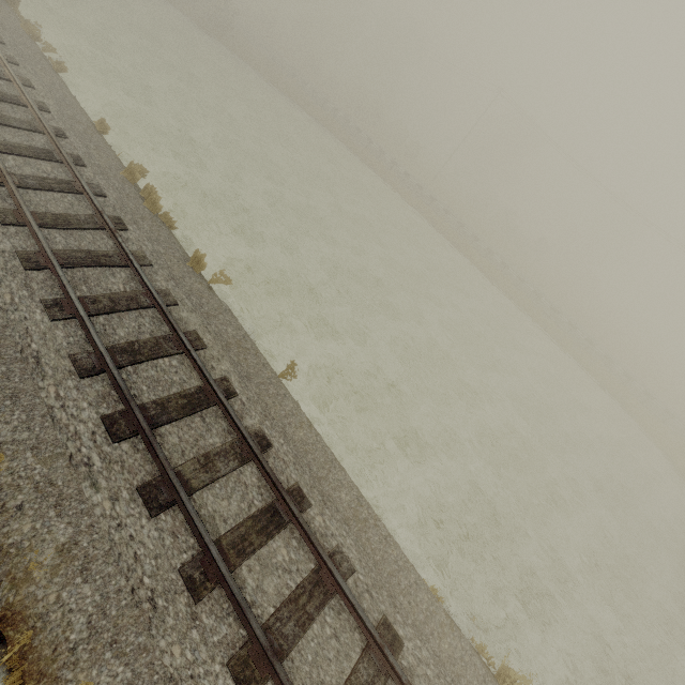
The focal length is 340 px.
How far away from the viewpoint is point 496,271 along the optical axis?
3103 cm

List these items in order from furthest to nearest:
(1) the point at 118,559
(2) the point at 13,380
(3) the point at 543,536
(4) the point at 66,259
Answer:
(3) the point at 543,536 > (4) the point at 66,259 > (2) the point at 13,380 > (1) the point at 118,559

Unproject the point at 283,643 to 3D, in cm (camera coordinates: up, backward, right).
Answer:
(-455, -517, -90)

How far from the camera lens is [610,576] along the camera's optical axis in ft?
39.9

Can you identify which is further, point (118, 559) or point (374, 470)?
point (374, 470)

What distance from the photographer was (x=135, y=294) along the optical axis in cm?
791

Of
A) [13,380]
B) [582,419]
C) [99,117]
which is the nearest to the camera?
[13,380]

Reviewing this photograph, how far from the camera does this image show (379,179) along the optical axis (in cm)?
3331

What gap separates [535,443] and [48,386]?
1756 centimetres

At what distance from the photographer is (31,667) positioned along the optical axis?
13.6ft

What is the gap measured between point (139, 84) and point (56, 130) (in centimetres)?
1215

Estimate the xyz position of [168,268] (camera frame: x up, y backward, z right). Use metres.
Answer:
(2.01, -9.24, -4.69)

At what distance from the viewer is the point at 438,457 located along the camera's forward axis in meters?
11.8

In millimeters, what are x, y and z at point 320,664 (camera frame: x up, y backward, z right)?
(-4978, -5301, -340)

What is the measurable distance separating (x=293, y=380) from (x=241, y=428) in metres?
3.83

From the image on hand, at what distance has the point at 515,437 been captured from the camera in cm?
1527

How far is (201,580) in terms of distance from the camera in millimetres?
5148

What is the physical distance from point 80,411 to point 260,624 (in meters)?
4.52

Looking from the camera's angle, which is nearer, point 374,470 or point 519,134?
point 374,470

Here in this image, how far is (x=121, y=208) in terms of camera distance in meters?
9.70

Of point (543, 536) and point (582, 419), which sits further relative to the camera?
point (582, 419)
